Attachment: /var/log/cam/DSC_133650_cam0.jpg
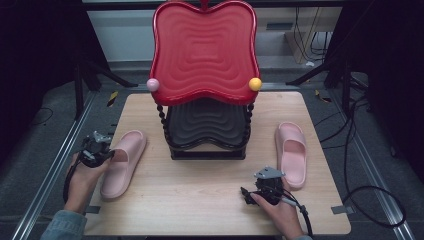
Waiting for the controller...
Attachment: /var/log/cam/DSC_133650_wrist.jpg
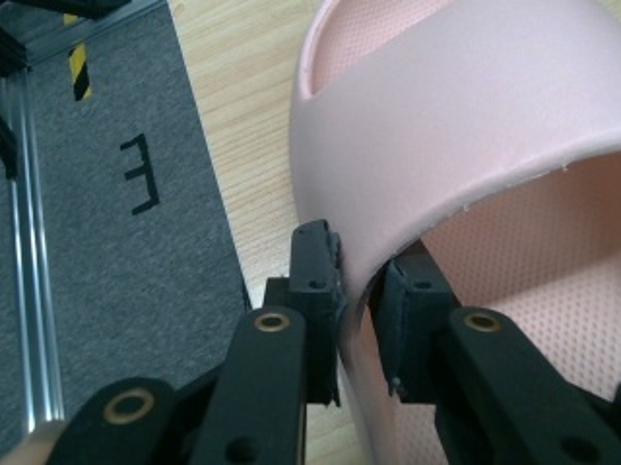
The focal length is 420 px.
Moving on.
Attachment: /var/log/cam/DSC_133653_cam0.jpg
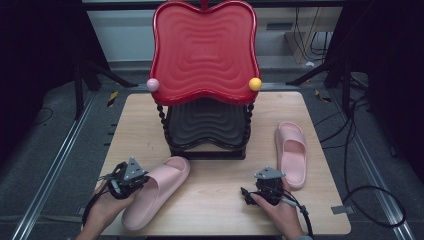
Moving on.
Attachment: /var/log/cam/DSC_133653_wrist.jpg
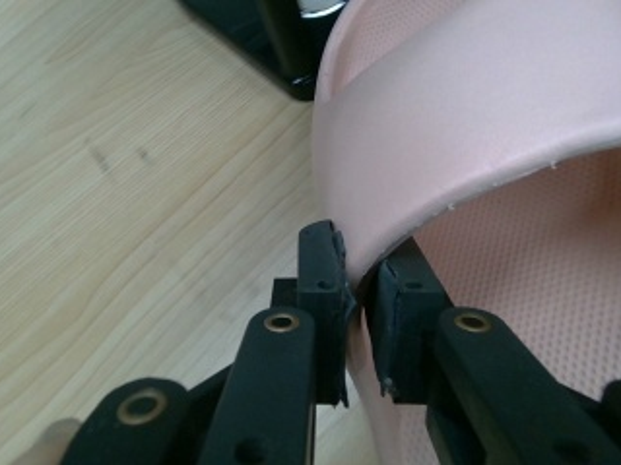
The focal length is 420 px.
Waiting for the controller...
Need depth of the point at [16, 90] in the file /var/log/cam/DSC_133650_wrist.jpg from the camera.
120.4 centimetres.
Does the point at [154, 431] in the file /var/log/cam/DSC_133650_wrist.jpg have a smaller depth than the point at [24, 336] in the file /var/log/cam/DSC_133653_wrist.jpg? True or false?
True.
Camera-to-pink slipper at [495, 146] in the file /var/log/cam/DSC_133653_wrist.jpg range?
7.5 centimetres.
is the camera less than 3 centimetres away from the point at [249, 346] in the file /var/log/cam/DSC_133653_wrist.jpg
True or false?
False.
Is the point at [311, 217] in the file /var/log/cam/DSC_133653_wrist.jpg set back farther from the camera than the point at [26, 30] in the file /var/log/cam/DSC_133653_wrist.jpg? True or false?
False.
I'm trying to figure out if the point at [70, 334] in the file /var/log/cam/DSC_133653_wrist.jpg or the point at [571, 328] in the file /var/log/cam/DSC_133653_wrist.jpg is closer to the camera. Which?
The point at [571, 328] in the file /var/log/cam/DSC_133653_wrist.jpg.
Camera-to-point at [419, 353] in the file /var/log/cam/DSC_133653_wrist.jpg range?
7.7 centimetres.
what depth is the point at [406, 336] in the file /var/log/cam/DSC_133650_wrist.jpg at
7.6 centimetres.
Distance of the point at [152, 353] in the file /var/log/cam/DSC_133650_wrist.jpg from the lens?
87.4 centimetres.
